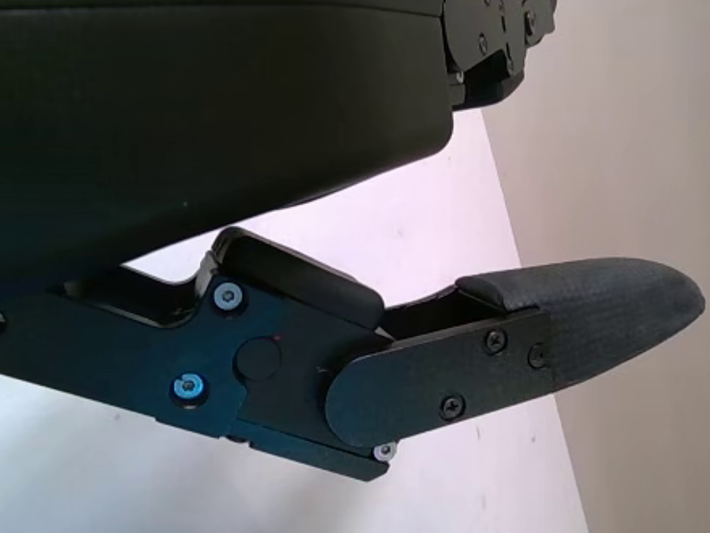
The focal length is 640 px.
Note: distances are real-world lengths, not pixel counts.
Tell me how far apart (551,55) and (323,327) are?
0.409 metres

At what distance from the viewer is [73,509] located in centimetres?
18.5

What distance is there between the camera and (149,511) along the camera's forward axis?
0.203m

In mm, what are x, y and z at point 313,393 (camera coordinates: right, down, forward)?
(-5, 17, 85)

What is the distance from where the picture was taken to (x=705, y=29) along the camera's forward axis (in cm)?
38.8

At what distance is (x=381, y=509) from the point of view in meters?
0.284

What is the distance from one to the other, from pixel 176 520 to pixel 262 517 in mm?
36

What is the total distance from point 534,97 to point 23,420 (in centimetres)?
38.8

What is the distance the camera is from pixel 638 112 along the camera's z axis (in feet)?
1.393

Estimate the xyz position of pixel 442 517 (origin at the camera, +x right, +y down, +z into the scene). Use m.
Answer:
(0.046, 0.130, 0.319)

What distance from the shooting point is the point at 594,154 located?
0.449 m

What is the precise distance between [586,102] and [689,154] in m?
0.079

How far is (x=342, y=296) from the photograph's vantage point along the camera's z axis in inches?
3.33

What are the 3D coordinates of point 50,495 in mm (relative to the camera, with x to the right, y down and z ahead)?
(-85, 64, 181)

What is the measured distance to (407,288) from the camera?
1.002ft

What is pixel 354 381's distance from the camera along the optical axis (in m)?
0.084
